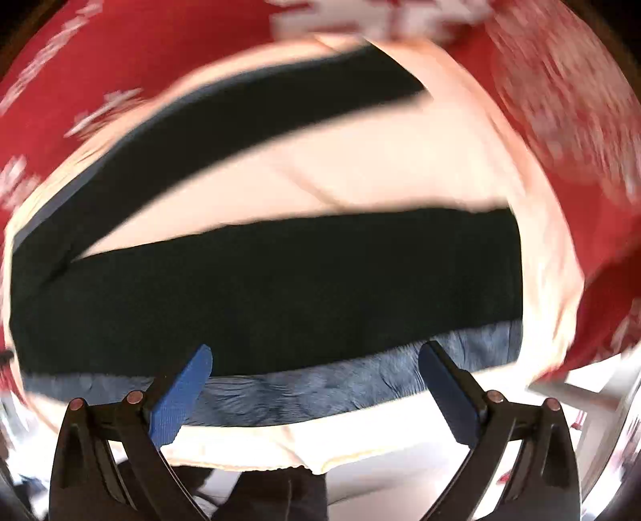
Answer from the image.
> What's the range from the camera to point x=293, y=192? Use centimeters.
approximately 21.0 centimeters
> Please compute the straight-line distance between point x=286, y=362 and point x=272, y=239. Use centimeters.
approximately 10.0 centimeters
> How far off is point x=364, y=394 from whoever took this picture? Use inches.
approximately 7.1 inches
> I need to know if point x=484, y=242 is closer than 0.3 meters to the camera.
yep
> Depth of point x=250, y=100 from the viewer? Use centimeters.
approximately 21.1 centimeters
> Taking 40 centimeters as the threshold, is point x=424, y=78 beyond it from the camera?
nope
